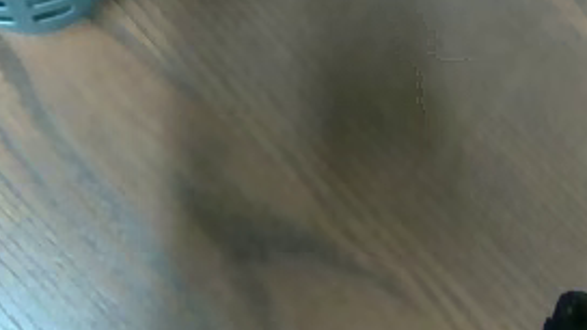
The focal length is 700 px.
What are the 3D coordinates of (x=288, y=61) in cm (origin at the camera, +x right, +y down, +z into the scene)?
(-0.3, -5.4, 36.2)

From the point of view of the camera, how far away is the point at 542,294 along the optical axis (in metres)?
0.372

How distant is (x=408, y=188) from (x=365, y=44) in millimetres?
78

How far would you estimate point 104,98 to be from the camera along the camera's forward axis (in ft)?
1.102

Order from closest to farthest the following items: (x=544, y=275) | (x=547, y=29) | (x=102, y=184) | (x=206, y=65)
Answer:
1. (x=102, y=184)
2. (x=206, y=65)
3. (x=544, y=275)
4. (x=547, y=29)

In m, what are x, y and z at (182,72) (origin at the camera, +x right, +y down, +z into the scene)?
(-0.056, -0.047, 0.348)

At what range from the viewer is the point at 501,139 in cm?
38.2

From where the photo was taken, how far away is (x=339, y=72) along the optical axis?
0.367 m

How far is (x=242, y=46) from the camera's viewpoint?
35.7cm

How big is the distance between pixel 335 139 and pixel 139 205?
0.341ft

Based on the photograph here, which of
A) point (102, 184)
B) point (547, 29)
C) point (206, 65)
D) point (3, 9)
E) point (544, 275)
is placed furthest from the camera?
point (547, 29)

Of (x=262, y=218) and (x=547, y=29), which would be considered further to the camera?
(x=547, y=29)

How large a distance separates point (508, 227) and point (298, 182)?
0.357 ft

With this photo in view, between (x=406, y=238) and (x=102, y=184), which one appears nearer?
(x=102, y=184)

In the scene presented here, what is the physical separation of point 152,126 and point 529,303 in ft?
0.672

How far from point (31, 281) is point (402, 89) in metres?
0.208

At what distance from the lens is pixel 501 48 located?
39.2 centimetres

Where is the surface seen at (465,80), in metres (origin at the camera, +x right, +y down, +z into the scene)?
(0.089, -0.045, 0.383)

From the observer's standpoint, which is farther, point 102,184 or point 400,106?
point 400,106

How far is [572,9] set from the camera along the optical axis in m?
0.406

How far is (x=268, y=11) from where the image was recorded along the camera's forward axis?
0.364 m

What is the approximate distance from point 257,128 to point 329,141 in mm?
37

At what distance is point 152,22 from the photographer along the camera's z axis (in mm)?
348
